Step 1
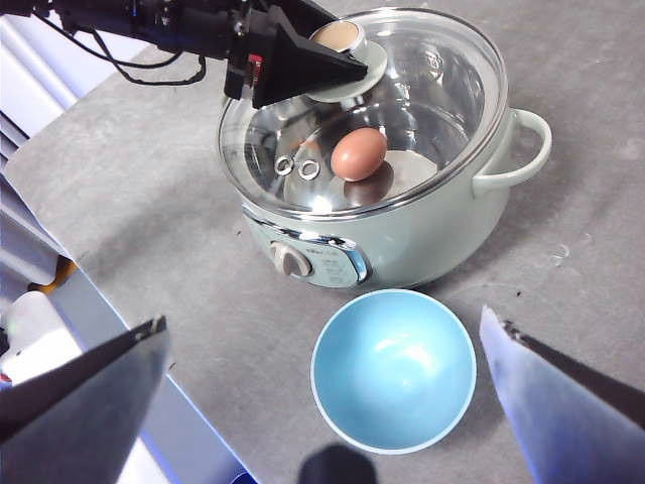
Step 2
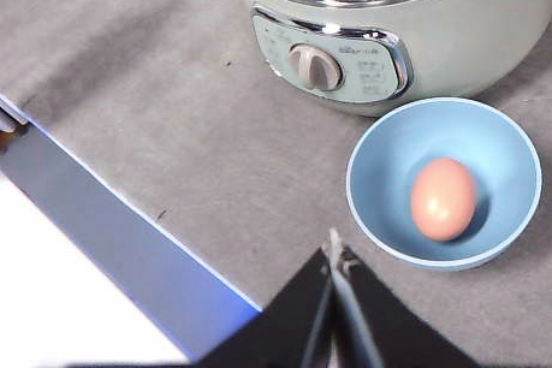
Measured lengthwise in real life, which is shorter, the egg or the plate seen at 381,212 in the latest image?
egg
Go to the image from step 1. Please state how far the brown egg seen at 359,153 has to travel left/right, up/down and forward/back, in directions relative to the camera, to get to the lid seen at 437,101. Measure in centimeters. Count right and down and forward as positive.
+7.3, -5.0, +0.9
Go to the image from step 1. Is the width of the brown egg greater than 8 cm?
No
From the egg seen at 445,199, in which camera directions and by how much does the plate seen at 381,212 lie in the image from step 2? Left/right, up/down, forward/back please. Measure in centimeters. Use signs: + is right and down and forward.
-3.9, +1.1, +2.2
